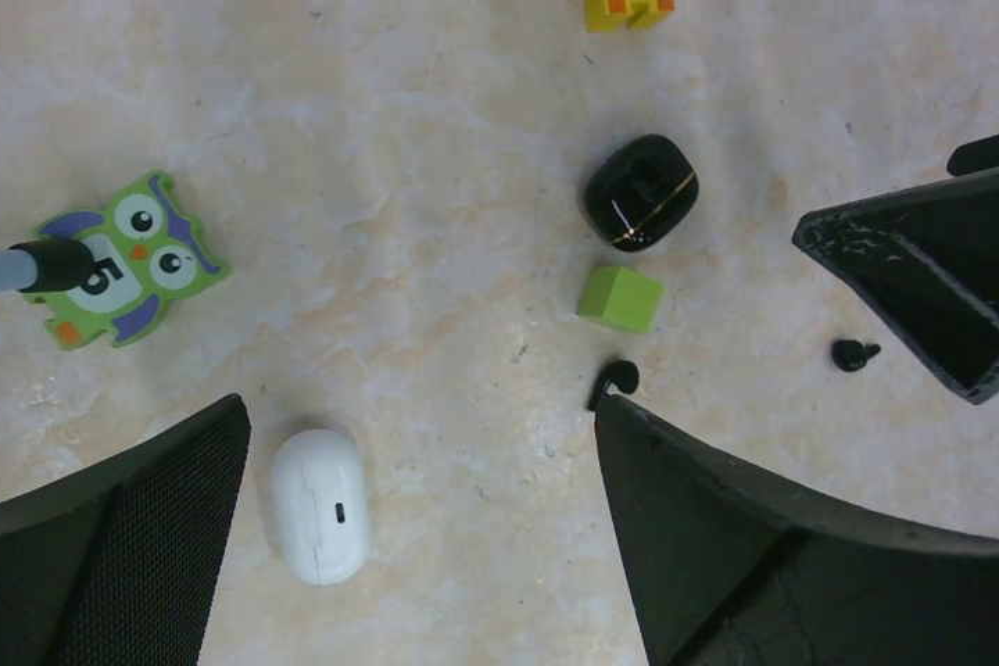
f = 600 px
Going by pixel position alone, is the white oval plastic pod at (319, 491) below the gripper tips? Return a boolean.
True.
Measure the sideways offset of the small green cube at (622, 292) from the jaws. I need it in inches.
Right 4 inches.
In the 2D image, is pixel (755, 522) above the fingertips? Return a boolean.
False.
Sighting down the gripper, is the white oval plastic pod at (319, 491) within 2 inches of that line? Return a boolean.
False
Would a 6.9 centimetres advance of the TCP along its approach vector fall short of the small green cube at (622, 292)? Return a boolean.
True
